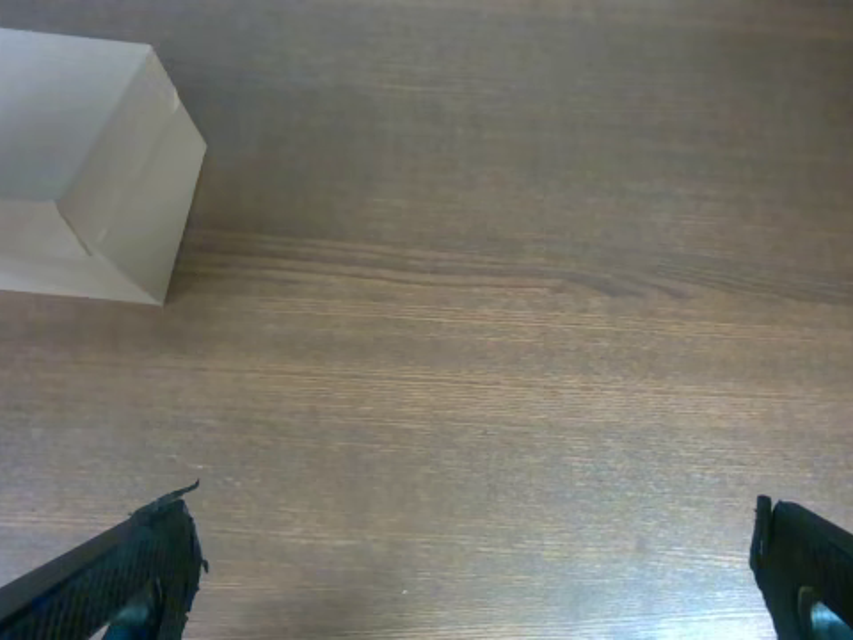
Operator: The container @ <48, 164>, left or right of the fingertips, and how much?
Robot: left: 22.3cm
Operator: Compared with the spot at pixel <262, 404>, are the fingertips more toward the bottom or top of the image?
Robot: bottom
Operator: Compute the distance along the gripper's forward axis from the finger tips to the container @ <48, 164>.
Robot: 22.5cm
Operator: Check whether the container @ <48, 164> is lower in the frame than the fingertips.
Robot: no
